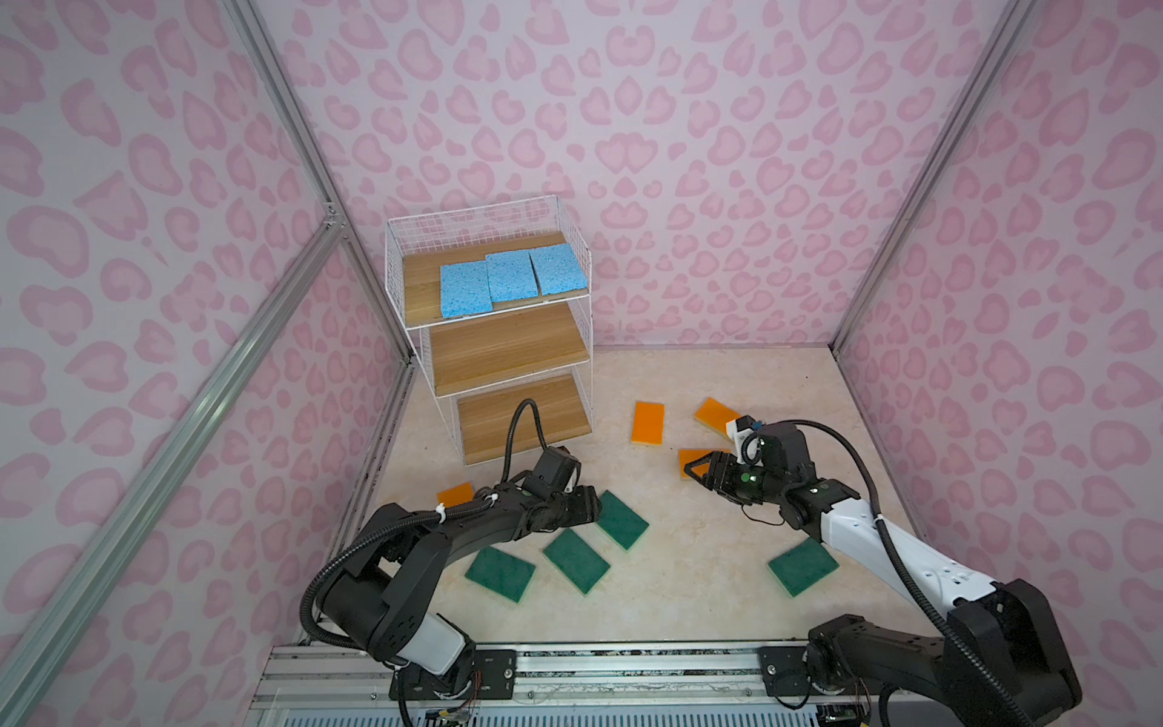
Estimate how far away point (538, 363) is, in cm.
85.8
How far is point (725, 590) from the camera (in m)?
0.836
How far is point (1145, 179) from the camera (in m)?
0.577
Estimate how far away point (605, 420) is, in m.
1.082
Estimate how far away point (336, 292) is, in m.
0.974
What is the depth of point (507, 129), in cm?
85.4
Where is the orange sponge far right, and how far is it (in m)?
(712, 412), 1.086 m
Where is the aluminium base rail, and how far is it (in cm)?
(702, 684), 74.1 cm
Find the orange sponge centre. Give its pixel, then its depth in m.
(700, 469), 0.815 m
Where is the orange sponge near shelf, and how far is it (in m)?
(648, 418), 1.073 m
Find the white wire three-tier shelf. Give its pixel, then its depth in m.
(497, 297), 0.718 m
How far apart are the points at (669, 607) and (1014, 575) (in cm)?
57.5
